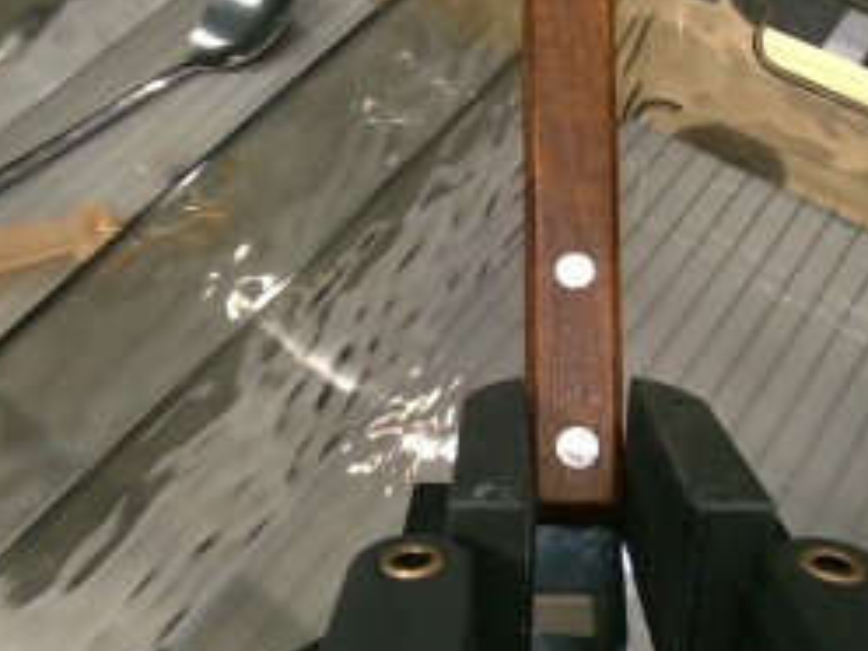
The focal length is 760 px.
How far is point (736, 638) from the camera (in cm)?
7.2
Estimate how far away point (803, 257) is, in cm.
24.5
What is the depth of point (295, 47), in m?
0.295
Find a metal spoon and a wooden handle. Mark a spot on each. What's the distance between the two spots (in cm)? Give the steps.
Metal spoon: pixel (246, 15), depth ≈ 27.9 cm
Wooden handle: pixel (575, 369), depth ≈ 9.1 cm
Offset across the image ≈ 16.9 cm
Depth offset = 27.9 - 9.1 = 18.8 cm
Distance = √(offset across the image² + depth offset²) = √(16.9² + 18.8²) = 25.3 cm
